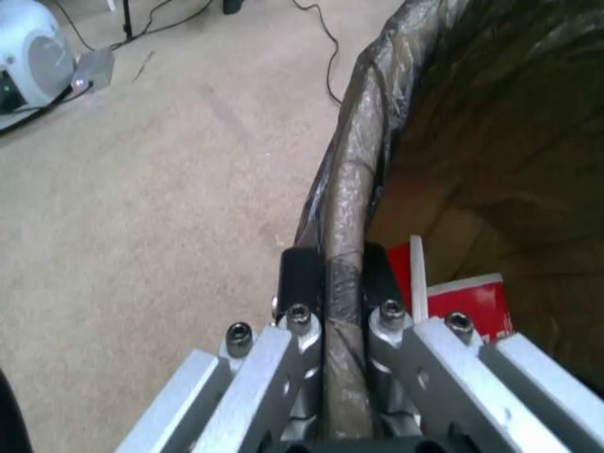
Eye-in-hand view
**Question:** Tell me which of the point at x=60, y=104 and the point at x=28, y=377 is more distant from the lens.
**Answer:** The point at x=60, y=104

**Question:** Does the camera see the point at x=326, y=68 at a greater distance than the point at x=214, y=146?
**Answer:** Yes

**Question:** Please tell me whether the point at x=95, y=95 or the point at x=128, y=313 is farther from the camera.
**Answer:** The point at x=95, y=95

